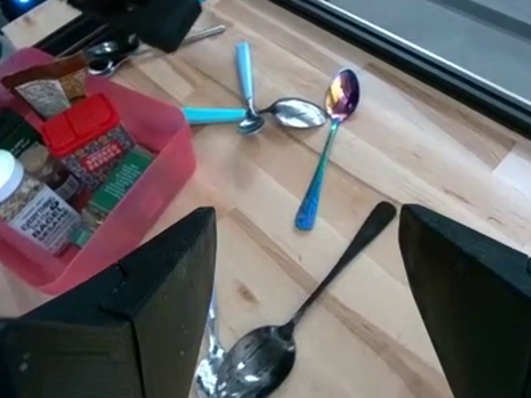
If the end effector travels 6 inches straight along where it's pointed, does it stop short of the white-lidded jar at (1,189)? yes
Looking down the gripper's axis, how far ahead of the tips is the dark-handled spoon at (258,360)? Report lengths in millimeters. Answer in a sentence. Depth-wise, along the approach, the dark-handled spoon at (258,360) lies in front of the fingers by 144 millimeters.
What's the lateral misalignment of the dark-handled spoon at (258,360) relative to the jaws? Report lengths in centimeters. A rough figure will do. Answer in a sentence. With respect to the gripper tips, the lateral displacement of the dark-handled spoon at (258,360) is 2 centimeters left.
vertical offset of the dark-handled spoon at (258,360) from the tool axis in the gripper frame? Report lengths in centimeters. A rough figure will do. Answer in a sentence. The up/down move of the end effector in its own frame that lines it up with the dark-handled spoon at (258,360) is 19 centimeters down.
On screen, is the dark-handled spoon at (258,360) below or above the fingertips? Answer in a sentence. The dark-handled spoon at (258,360) appears below the fingertips in the image.
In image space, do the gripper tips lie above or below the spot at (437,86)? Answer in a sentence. In the camera image, the gripper tips are below the spot at (437,86).
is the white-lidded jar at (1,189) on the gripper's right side no
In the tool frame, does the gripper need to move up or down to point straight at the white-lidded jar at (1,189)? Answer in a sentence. In the gripper's frame, pointing straight at the white-lidded jar at (1,189) requires the gripper to move down.
